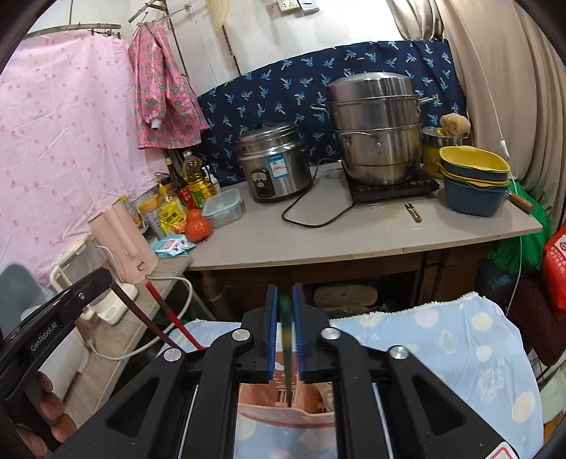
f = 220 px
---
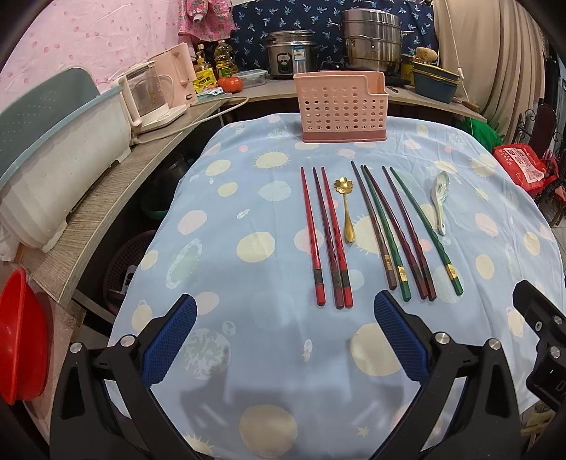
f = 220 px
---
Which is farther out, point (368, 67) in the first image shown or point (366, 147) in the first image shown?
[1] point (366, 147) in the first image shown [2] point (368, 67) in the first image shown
2
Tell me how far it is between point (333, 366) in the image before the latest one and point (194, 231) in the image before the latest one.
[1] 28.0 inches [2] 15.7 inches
1
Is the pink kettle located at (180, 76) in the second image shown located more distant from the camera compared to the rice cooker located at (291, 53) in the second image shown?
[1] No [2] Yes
1
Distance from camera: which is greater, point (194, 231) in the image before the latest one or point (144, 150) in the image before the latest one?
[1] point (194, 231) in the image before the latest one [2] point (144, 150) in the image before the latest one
2
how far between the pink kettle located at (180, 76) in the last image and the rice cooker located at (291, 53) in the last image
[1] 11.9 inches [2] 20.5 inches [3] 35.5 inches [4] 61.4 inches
2
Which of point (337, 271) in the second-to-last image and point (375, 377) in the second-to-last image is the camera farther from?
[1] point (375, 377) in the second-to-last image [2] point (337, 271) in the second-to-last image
2
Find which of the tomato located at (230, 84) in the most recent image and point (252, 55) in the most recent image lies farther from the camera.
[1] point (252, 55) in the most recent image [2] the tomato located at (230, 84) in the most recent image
1
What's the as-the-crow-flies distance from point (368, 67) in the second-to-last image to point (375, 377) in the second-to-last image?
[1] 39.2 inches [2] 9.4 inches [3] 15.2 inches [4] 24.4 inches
1
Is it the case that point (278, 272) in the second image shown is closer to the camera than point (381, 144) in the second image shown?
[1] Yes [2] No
1
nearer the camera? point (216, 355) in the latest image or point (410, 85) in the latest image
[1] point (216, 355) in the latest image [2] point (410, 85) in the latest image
1
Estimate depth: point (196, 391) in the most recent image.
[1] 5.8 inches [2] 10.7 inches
1
